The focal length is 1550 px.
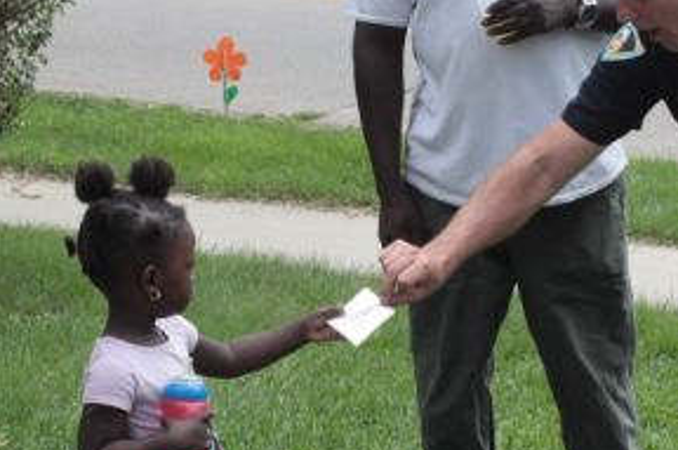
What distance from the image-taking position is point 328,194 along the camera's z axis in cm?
818

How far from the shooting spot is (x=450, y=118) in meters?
3.66

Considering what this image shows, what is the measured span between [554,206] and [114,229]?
1.18 metres

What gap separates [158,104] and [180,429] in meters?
7.72

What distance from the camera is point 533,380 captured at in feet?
17.8

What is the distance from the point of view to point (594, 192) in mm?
3635

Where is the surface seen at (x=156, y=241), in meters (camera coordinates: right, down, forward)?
(-0.33, 0.03, 2.90)

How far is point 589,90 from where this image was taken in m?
3.33

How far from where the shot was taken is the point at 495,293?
3765 mm

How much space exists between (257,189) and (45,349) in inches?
108

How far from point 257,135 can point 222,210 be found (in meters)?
1.13

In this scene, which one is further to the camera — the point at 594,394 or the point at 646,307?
the point at 646,307

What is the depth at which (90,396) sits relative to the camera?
2.88m

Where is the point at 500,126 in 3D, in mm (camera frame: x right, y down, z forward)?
(378, -233, 3618)

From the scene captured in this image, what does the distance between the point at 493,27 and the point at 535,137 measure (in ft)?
0.88

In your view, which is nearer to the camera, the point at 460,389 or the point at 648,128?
the point at 460,389

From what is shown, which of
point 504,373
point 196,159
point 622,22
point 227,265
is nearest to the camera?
point 622,22

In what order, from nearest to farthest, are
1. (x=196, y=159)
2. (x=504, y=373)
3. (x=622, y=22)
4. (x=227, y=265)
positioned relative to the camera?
(x=622, y=22) < (x=504, y=373) < (x=227, y=265) < (x=196, y=159)

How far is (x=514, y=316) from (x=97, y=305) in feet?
5.55

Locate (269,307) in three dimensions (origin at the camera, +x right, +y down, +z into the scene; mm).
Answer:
(-271, 325, 6156)

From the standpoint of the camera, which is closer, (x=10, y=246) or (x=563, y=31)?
(x=563, y=31)

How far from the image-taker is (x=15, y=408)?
17.0ft

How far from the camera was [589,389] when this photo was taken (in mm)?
3710
